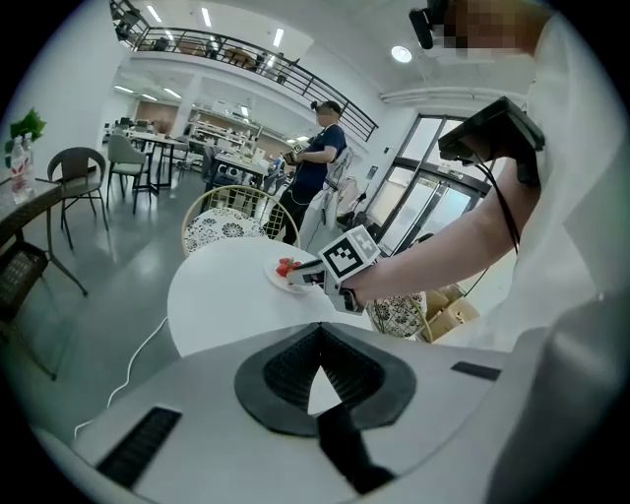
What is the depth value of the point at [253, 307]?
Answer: 28.6 centimetres, roughly.
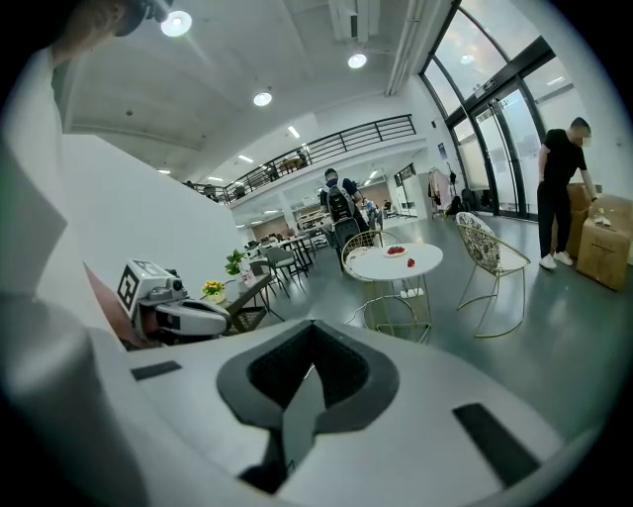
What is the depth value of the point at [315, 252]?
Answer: 439.9 centimetres, roughly.
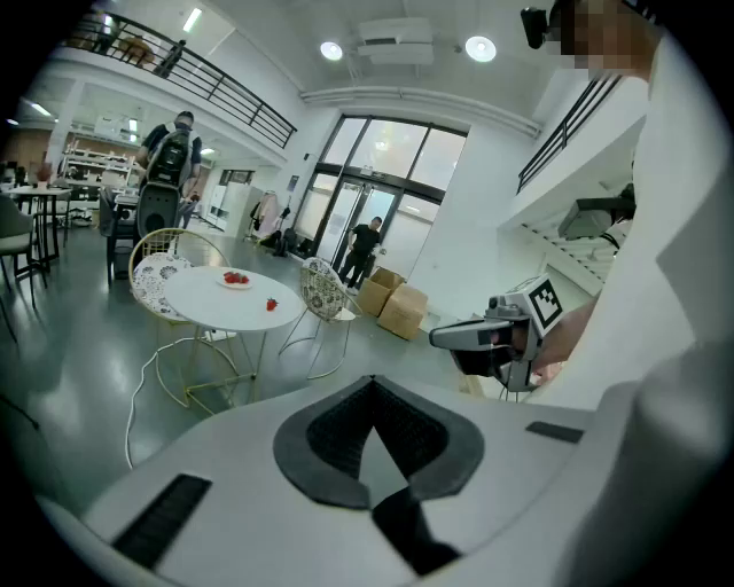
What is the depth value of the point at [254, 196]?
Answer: 381.8 centimetres, roughly.
